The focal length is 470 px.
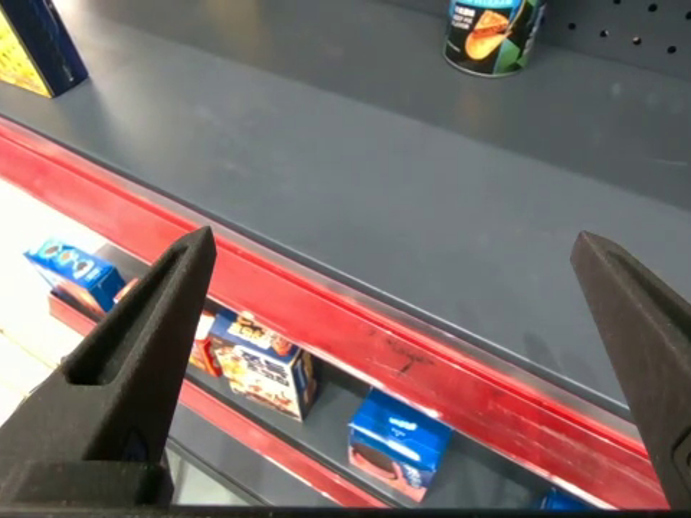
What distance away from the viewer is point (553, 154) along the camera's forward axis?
0.337 metres

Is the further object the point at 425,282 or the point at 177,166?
the point at 177,166

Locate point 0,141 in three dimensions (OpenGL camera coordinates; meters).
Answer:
(-0.244, 0.083, -0.342)

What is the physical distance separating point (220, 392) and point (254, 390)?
0.217ft

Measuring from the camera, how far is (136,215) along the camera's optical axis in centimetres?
31.2

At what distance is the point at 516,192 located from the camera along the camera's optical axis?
1.028ft

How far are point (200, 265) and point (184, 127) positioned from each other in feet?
0.869

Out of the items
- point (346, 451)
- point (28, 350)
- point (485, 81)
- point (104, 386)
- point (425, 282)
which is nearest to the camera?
point (104, 386)

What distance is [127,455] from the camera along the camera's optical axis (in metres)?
0.078

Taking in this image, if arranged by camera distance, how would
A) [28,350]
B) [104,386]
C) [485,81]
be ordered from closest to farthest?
1. [104,386]
2. [485,81]
3. [28,350]

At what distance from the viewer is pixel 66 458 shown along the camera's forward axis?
0.217ft

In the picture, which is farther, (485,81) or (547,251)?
(485,81)

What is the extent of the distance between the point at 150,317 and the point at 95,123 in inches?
12.26

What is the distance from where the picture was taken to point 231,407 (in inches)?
24.83

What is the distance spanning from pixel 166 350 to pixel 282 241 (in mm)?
191

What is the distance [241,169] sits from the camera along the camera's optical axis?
0.321m

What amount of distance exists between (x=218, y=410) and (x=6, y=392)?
76.8cm

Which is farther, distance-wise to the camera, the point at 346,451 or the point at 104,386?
the point at 346,451

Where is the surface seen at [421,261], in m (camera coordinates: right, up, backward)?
(0.044, -0.001, -0.277)

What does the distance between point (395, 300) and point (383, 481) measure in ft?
1.259

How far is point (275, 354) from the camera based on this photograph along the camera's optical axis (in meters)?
0.522

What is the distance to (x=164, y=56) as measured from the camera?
1.344ft

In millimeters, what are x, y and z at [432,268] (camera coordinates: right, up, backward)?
(51, -6, -274)
